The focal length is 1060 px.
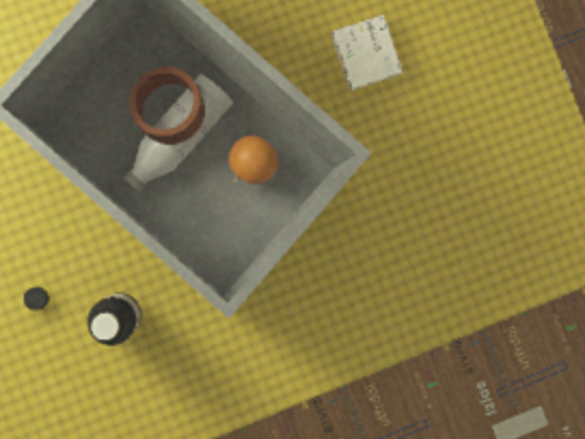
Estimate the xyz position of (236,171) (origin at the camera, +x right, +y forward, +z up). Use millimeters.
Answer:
(-76, 1423, 64)

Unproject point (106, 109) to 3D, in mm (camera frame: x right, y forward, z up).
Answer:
(-258, 1457, 153)

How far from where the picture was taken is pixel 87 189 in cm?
123.7

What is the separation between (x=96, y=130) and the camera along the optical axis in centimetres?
145.5

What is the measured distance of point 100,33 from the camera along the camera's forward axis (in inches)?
54.75

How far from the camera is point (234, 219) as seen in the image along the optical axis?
1468 mm

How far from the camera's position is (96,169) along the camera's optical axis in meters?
1.45

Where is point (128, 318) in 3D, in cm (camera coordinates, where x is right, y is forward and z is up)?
(-20.2, 129.8, -12.2)

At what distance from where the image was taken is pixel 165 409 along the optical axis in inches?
57.29

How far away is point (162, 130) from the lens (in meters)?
1.36

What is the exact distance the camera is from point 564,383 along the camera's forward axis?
226.7cm

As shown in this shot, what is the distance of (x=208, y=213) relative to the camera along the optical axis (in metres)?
1.47
